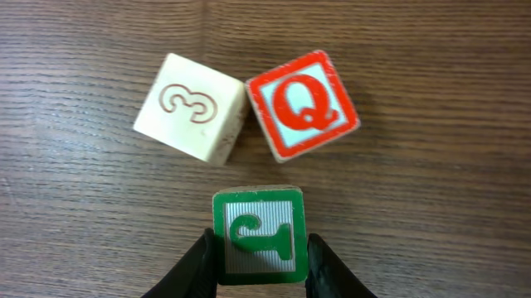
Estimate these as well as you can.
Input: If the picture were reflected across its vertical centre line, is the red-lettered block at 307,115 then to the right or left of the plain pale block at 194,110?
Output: left
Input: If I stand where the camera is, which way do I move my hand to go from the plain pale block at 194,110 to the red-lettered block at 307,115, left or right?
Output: right
